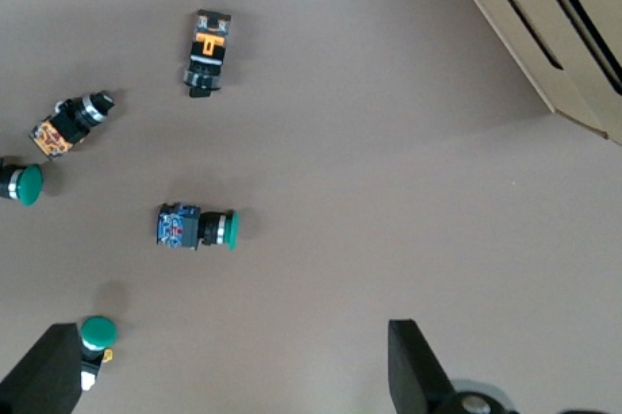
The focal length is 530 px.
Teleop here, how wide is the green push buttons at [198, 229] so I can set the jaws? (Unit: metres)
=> 0.041
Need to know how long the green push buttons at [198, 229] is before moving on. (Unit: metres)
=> 0.080
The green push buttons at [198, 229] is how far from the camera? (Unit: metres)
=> 0.519
